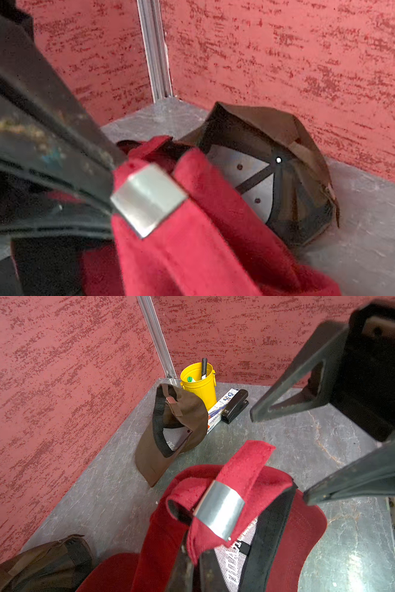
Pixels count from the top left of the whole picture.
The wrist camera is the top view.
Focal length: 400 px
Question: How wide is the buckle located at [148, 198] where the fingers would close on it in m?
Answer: Somewhere near 0.018m.

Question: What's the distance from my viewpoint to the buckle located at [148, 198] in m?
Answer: Depth: 0.122m.

